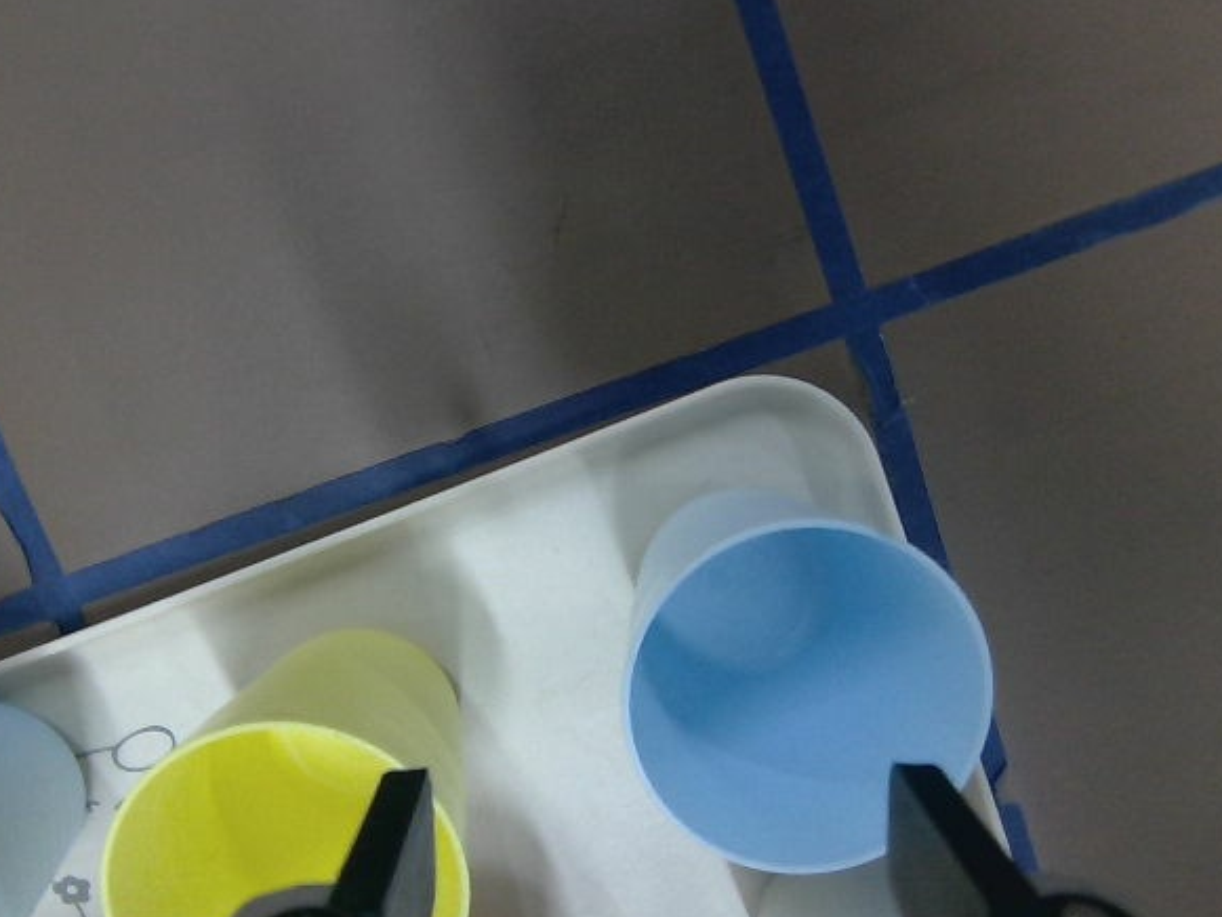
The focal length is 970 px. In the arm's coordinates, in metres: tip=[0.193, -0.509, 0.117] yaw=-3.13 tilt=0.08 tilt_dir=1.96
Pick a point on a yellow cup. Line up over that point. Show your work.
Yellow cup: at (293, 846)
Where the gripper would land: (614, 589)
Gap right in the picture ~ -0.085 m
Gap up in the picture ~ -0.055 m
Picture right, in the arm's axes = (cos(yaw), sin(yaw)) = (cos(-3.13), sin(-3.13)) = (-1.000, -0.012)
Picture up, in the arm's axes = (-sin(yaw), cos(yaw)) = (0.012, -1.000)
Move = gap right * picture right + gap up * picture up = -0.085 * (-1.000, -0.012) + (-0.055) * (0.012, -1.000) = (0.084, 0.056) m
Target = tip + move = (0.193, -0.509) + (0.084, 0.056) = (0.277, -0.453) m
Distance to move = sqrt(0.084**2 + 0.056**2) = 0.101 m
Lined up to begin with (within 0.02 m)? 0.101 >= 0.02, so no
